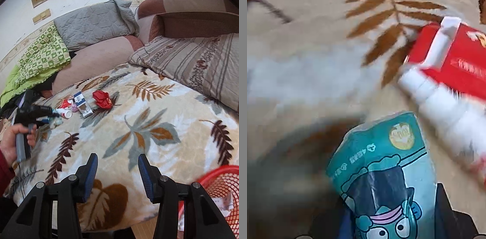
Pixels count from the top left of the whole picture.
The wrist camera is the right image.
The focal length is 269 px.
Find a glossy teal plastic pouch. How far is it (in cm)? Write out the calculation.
Pixel: (391, 202)
Opposite edges: (353, 227), (436, 199)
Apparent size = sqrt((436 - 353)**2 + (227 - 199)**2) = 88 px
Physical size ~ 3.3 cm
Distance from the camera = focal length * physical size / apparent size = 269 * 3.3 / 88 = 10.1 cm
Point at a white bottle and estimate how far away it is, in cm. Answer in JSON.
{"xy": [465, 133], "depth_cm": 15.0}
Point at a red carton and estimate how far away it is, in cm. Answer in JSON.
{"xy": [465, 69], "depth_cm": 17.2}
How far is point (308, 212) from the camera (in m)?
0.115
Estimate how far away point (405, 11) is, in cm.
21.2
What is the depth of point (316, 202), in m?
0.119
